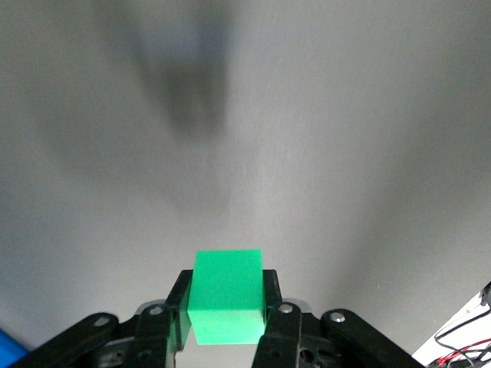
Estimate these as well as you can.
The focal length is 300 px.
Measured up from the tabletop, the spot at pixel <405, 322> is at 0 cm.
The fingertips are 10 cm off the tabletop.
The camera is 18 cm above the tabletop.
